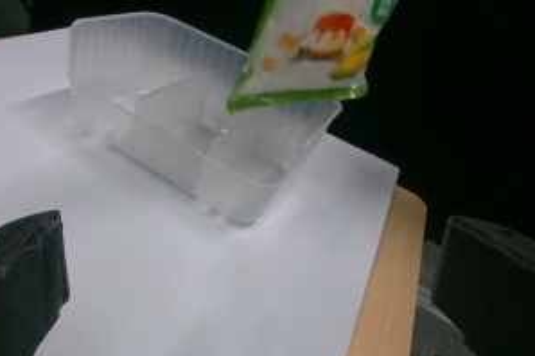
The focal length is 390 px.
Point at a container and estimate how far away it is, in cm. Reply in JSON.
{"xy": [153, 72], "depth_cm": 45.5}
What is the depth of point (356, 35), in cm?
27.8
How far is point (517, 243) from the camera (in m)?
0.065
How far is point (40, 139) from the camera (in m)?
0.356
